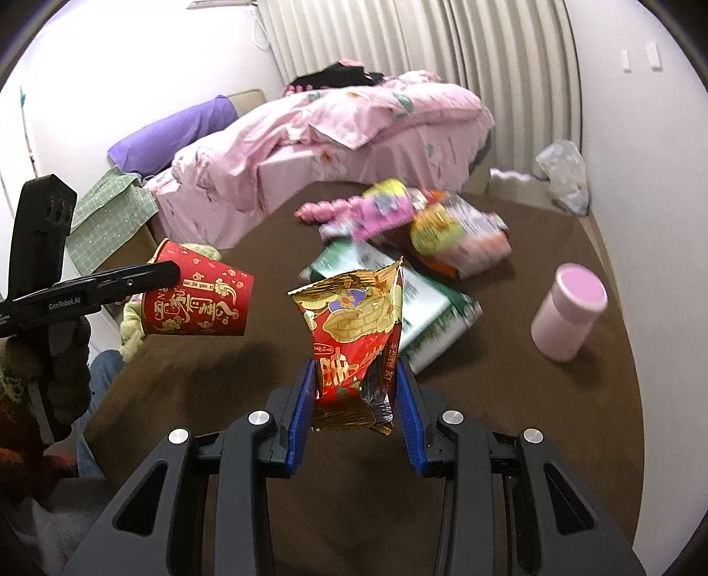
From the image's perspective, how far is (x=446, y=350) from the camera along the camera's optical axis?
0.699 ft

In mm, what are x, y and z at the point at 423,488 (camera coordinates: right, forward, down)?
(44, 139, 120)

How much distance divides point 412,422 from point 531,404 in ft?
0.489

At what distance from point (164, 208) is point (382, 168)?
141.8cm

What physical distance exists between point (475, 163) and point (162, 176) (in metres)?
1.765

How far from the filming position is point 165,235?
147.1cm

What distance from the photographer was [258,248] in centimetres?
37.0

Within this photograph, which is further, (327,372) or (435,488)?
(435,488)

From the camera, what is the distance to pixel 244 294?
198 mm

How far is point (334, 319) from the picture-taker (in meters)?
0.123

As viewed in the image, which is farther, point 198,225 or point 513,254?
point 198,225

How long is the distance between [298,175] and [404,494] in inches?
25.74

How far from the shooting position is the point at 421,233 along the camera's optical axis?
20.8 cm

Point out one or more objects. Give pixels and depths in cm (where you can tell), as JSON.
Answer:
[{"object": "brown table", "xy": [552, 434]}, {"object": "purple pillow", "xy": [176, 132], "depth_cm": 147.4}, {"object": "pink bottle", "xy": [566, 314], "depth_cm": 16.0}]

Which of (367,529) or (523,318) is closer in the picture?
(367,529)

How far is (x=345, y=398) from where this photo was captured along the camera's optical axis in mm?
103

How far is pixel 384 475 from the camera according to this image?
5.91 inches

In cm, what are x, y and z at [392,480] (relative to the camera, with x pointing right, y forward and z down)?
(2.4, 14.6, 11.7)
